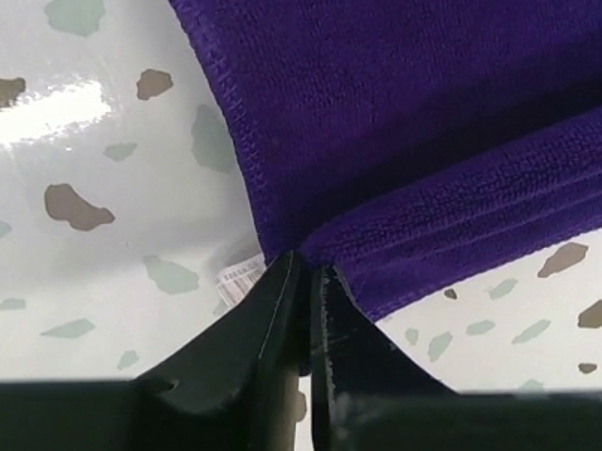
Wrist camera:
Input: In which lateral direction, left or right, does the purple towel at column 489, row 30 sit relative to the gripper?
Output: My answer: right.
Input: The white care label: left or right of the hand?
Output: For the white care label, it's left.
Input: The white care label — how far ahead of the fingertips along the approach axis?
Output: Still 1.8 cm.
Input: The purple towel: how far in front of the fingers, along the direction the hand points?
Output: Around 5.5 cm to go.
